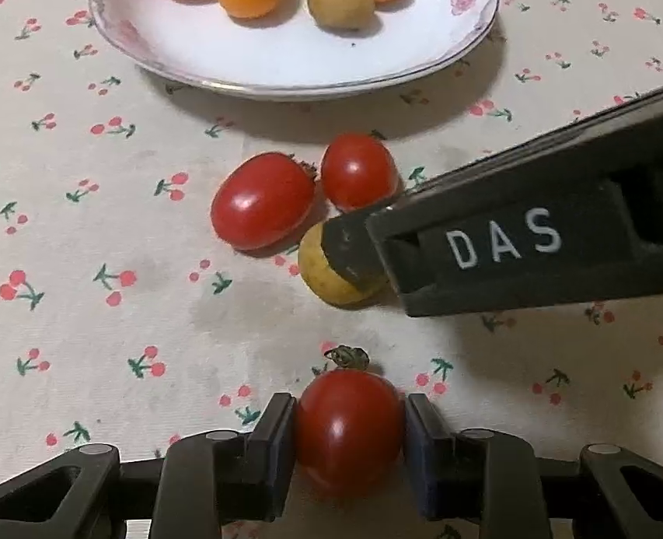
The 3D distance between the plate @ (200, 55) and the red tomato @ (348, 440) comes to 18 centimeters.
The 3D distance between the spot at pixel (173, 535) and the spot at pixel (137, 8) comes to 24 centimeters.
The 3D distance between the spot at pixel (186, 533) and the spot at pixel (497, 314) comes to 15 centimeters.
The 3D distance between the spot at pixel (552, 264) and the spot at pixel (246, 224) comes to 13 centimeters.
